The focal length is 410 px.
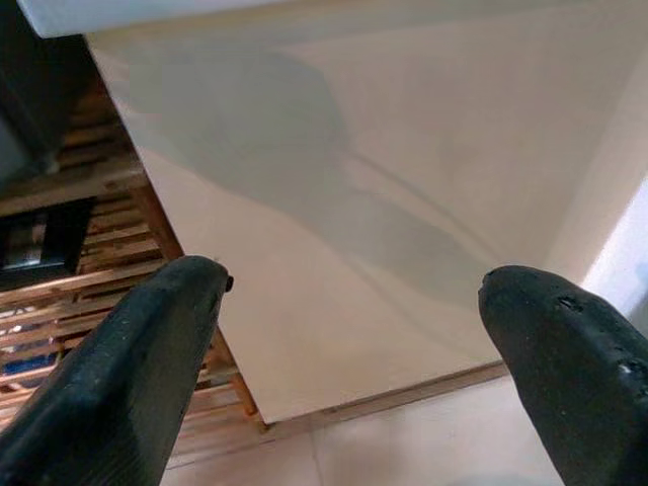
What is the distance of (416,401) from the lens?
812 mm

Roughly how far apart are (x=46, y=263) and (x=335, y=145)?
40.5 centimetres

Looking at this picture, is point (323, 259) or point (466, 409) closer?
point (323, 259)

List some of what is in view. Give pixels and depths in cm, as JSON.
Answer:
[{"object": "cabinet panel", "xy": [386, 182], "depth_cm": 36.4}]

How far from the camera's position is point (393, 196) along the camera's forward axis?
37.7 centimetres

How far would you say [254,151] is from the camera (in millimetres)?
314

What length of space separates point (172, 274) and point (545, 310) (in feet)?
0.235

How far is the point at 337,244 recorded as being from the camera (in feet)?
1.333

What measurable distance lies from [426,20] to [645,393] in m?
0.272

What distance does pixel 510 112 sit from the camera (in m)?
0.341

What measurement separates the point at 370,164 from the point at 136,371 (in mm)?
304

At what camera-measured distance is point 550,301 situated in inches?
2.98

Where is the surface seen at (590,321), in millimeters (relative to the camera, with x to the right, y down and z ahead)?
(44, 14, 67)

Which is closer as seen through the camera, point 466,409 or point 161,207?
point 161,207

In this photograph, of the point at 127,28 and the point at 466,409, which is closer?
the point at 127,28

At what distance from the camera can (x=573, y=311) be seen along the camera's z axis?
0.071 meters

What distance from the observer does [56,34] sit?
0.232 meters

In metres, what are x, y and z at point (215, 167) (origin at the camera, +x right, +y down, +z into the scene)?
(-0.084, -0.055, 0.318)
